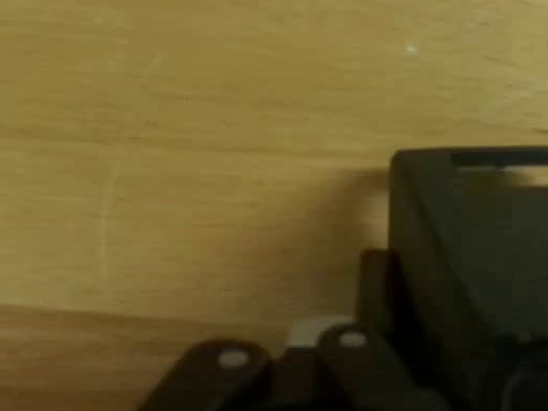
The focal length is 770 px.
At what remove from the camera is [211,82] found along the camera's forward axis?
0.169 m

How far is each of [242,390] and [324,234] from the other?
0.074m

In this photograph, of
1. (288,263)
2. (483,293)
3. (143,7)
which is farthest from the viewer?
(288,263)

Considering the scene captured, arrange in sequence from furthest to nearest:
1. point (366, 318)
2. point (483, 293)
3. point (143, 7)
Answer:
point (143, 7), point (366, 318), point (483, 293)

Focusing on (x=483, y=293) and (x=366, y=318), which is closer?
(x=483, y=293)

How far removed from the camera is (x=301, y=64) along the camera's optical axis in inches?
6.65

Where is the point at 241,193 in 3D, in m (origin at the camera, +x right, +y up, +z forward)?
(-0.007, 0.003, 0.178)

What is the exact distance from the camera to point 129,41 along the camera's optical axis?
0.166 metres

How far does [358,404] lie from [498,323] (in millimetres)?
22

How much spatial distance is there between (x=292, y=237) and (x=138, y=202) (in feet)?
0.117

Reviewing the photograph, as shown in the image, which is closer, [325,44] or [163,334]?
[325,44]

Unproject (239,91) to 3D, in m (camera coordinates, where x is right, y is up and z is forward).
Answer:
(-0.007, 0.025, 0.170)

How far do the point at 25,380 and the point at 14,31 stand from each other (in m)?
0.082

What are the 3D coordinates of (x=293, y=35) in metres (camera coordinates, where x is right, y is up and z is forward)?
(0.004, 0.037, 0.167)

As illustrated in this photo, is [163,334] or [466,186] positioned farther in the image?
[163,334]

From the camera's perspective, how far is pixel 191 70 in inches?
6.63

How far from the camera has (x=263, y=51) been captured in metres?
0.168

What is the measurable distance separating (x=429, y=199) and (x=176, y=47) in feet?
0.215

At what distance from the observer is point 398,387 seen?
0.111 metres

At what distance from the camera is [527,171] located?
0.558ft

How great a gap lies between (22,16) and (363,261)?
85 millimetres

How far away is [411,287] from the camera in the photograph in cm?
14.3

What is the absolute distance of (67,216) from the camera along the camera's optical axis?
17.8 cm
